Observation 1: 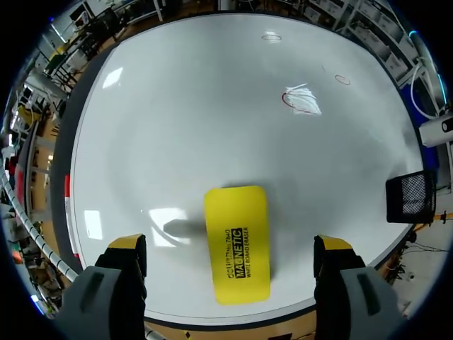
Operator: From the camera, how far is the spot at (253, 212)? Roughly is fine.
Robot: approx. 11 cm
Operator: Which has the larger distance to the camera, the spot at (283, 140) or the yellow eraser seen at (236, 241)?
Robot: the spot at (283, 140)
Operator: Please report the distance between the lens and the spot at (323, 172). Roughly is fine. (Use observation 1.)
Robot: approx. 14 cm
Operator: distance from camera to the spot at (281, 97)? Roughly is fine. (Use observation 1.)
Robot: approx. 16 cm
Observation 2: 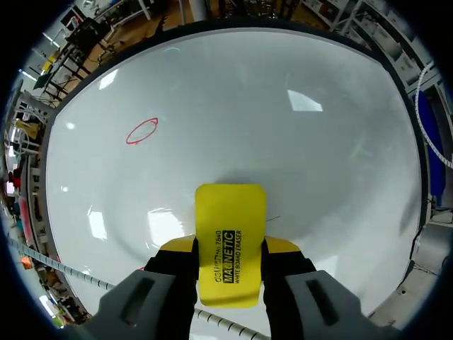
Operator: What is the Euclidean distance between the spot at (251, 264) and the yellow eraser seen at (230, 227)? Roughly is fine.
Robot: approx. 3 cm
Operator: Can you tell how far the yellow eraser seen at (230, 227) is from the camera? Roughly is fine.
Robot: approx. 9 cm
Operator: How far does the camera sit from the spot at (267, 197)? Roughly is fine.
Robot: approx. 12 cm
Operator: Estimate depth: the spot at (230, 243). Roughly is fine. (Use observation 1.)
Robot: approx. 11 cm
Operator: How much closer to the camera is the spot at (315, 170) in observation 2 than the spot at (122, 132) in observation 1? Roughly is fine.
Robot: 3 cm
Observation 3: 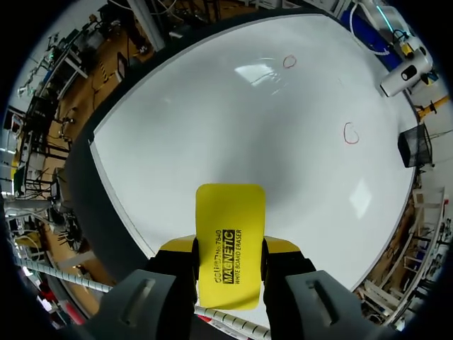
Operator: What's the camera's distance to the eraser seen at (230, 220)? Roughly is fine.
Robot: approx. 9 cm
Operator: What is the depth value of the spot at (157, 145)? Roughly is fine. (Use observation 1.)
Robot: approx. 15 cm
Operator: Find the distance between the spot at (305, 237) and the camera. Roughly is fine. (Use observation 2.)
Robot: approx. 12 cm
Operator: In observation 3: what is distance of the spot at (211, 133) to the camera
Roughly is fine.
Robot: approx. 19 cm
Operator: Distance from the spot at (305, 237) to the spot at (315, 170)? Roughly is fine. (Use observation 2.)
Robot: approx. 6 cm
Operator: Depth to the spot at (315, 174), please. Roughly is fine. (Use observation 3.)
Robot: approx. 18 cm
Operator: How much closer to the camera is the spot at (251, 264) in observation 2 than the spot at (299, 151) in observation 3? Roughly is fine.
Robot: 10 cm
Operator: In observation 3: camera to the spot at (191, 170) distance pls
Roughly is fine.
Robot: approx. 18 cm
